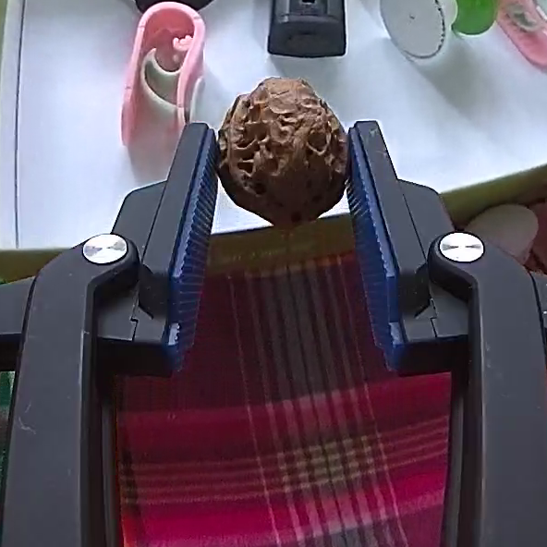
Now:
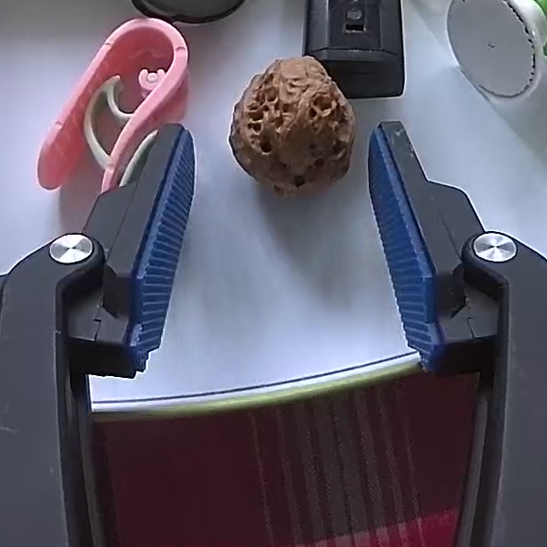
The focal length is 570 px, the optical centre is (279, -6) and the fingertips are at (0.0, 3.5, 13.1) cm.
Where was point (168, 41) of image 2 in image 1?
[189, 18]
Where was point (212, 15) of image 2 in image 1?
out of view
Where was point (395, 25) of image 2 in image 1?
[338, 0]
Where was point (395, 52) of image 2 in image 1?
[338, 18]
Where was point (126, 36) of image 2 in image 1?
[156, 14]
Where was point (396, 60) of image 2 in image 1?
[339, 25]
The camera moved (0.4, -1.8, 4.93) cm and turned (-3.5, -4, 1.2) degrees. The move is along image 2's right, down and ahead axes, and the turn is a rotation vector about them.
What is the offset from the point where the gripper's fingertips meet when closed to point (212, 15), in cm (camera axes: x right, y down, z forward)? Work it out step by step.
In image 1: out of view, so can't triangulate
Depth by eye ≈ 14.9 cm
Right of the camera = (x − centre x) × depth ÷ focal length = (212 − 279) × 14.9 ÷ 570 = -1.8 cm
Down from the camera = (y − centre y) × depth ÷ focal length = (15 − (-6)) × 14.9 ÷ 570 = 0.5 cm
Offset = (right, down, depth) − fingertips = (-1.8, 0.5, 14.9) − (0.0, 3.5, 13.1) = (-1.8, -3.0, 1.8) cm
Would closing now pinch that exact spot? no
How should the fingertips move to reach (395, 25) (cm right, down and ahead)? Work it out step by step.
In image 1: (338, 0)
Lens distortion: small
Without the rotation = (338, 0) rotated by (3.5, 4, -1.2) degrees = (378, -37)
Disparity in y = -37 − 25 = -62 px
Pixels from centre = -37 − (-6) = -31 px
Depth = (focal length × move down − pixels from centre × move ahead) ÷ disparity = (570 × (-1.8) − (-31) × 4.93) ÷ (-62) = (-1026 − (-152.83)) ÷ (-62) = -873.17 ÷ (-62) = 14.1 cm
Right of the camera = (x − centre x) × depth ÷ focal length = (395 − 279) × 14.1 ÷ 570 = 2.9 cm
Down from the camera = (y − centre y) × depth ÷ focal length = (25 − (-6)) × 14.1 ÷ 570 = 0.8 cm
Offset = (right, down, depth) − fingertips = (2.9, 0.8, 14.1) − (0.0, 3.5, 13.1) = (2.9, -2.7, 1.0) cm
Would closing now pinch that exact spot? no
